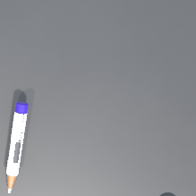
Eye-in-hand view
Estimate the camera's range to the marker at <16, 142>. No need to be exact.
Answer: Close to 335 mm.
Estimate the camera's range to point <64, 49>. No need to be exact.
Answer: Close to 344 mm.
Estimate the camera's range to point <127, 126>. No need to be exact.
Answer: Close to 380 mm.
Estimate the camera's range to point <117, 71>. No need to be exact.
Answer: Close to 364 mm.
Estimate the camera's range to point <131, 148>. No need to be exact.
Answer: Close to 387 mm.
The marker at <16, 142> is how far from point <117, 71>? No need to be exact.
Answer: Roughly 124 mm in a straight line.
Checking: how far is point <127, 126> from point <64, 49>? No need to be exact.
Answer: Around 106 mm.
